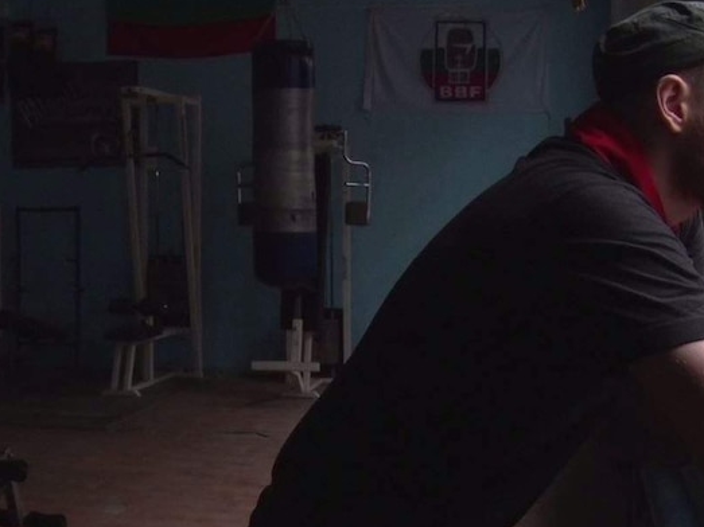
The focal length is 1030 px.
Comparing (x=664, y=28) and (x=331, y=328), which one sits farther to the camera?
(x=331, y=328)

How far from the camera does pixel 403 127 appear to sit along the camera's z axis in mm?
6977

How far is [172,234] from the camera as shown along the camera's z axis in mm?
7271

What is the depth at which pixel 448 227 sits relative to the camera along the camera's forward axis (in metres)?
1.10

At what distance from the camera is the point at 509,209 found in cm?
102

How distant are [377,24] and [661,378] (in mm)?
6248

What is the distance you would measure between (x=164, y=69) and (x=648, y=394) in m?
6.64

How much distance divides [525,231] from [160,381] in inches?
235

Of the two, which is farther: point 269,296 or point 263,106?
point 269,296

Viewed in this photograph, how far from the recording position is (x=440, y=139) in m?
6.92

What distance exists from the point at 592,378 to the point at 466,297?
0.15 m

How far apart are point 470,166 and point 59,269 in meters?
3.02

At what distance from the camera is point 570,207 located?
98cm

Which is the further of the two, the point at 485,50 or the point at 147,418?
the point at 485,50

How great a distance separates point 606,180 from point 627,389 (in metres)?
0.29

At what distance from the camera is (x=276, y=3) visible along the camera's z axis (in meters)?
7.01

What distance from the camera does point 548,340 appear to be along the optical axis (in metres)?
1.02

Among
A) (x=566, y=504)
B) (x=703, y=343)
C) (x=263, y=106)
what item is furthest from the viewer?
(x=263, y=106)

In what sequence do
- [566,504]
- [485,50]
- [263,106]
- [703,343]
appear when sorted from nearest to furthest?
[703,343], [566,504], [263,106], [485,50]

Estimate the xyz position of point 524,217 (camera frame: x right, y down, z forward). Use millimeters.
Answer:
(169, -46, 1006)

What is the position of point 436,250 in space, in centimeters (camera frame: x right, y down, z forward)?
(9, -1, 108)

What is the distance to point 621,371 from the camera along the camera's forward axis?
101 cm

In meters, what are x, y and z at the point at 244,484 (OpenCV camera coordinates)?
(-0.46, 0.95, 4.45)
